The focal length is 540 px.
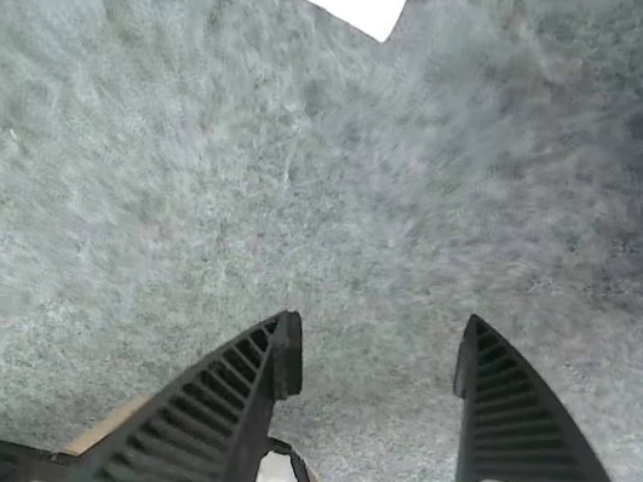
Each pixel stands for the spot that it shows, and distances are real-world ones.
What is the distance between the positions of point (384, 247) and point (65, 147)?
0.12 m

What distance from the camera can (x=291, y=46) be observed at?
6.84 inches

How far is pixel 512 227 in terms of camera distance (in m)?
0.20

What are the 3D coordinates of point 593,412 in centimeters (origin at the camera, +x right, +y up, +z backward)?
(11.9, -7.5, -23.5)

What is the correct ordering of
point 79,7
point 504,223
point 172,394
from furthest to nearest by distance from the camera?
point 504,223 > point 79,7 > point 172,394

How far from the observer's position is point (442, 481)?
261 mm

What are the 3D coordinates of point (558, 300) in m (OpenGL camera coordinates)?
(0.092, -0.023, -0.210)

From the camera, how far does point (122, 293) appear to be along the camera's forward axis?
22.1 cm

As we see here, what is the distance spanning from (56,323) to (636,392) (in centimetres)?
24.5

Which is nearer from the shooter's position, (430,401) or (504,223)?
(504,223)

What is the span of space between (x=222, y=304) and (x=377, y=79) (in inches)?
4.18

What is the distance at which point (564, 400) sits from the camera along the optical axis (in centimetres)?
23.3

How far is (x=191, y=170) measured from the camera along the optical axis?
0.20 meters

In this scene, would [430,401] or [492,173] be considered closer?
[492,173]

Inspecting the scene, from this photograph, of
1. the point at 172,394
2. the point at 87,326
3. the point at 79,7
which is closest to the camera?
the point at 172,394

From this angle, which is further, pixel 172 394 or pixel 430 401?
pixel 430 401

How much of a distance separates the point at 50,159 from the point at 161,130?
4.2 cm

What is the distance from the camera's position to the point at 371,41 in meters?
0.17

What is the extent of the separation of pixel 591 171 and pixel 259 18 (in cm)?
12.1

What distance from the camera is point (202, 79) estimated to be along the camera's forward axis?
18.0 centimetres

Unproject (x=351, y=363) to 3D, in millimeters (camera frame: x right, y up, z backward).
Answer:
(13, -52, -230)

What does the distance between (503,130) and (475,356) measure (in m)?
0.10

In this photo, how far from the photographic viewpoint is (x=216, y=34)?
17.4cm
